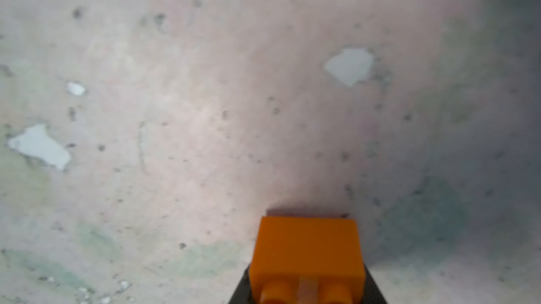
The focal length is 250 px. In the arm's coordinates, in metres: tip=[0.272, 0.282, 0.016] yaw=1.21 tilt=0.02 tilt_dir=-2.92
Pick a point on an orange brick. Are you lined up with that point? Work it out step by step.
Orange brick: pixel (306, 245)
Going straight down, the gripper lands at: (300, 270)
Error right in the image ≈ 0.002 m
Error up in the image ≈ 0.023 m
Image right, in the arm's axes = (cos(yaw), sin(yaw)) = (cos(1.21), sin(1.21)) = (0.353, 0.936)
Image up, in the arm's axes = (-sin(yaw), cos(yaw)) = (-0.936, 0.353)
Move = error right × image right + error up × image up = 0.002 × (0.353, 0.936) + 0.023 × (-0.936, 0.353) = (-0.021, 0.010) m
Target = tip + move = (0.272, 0.282) + (-0.021, 0.010) = (0.251, 0.292) m
Length of the move = √((-0.021)² + 0.010²) = 0.023 m
Lined up (within 0.02 m)? 0.023 ≥ 0.02, so no
